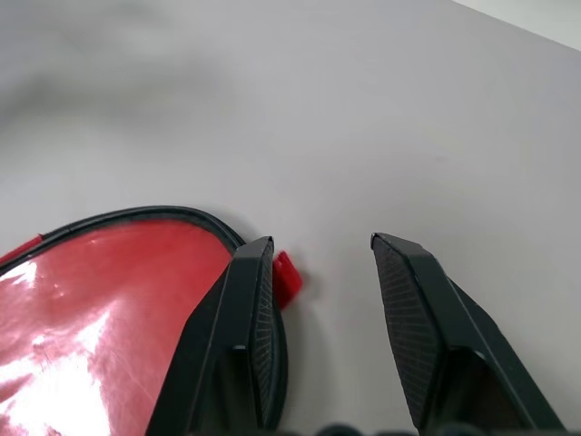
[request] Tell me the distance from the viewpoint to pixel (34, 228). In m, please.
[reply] 0.198
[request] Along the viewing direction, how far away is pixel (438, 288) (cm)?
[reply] 6.8
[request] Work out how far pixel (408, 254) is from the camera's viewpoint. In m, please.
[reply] 0.077
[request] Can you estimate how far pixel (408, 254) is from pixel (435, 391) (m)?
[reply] 0.027
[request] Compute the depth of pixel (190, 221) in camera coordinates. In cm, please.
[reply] 17.5
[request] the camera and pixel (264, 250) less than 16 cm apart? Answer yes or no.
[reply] Yes
